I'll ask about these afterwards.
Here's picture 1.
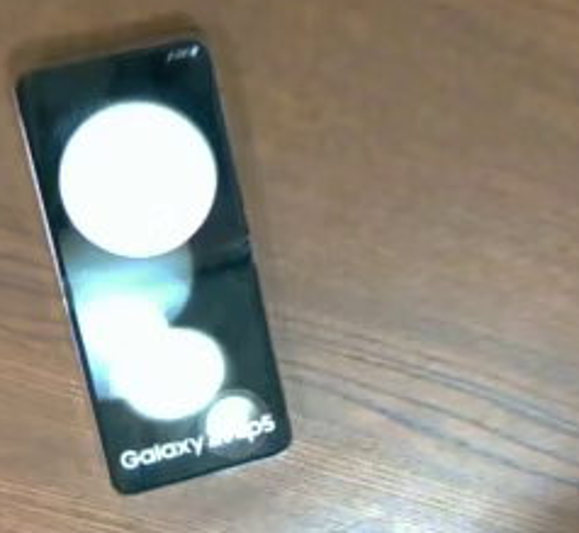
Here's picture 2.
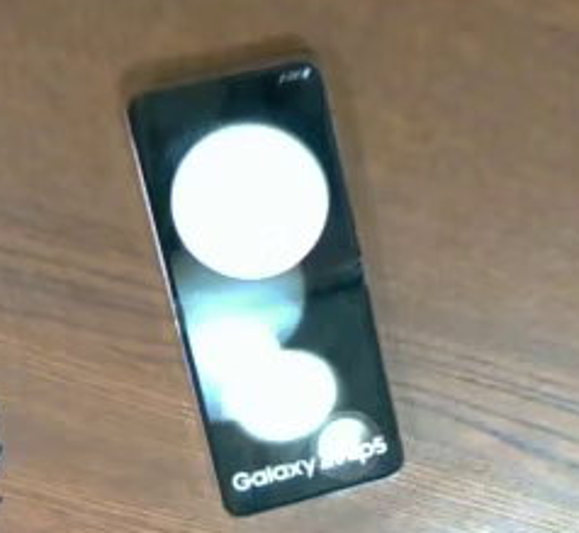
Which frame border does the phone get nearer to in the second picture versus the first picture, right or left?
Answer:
right
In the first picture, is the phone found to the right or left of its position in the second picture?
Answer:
left
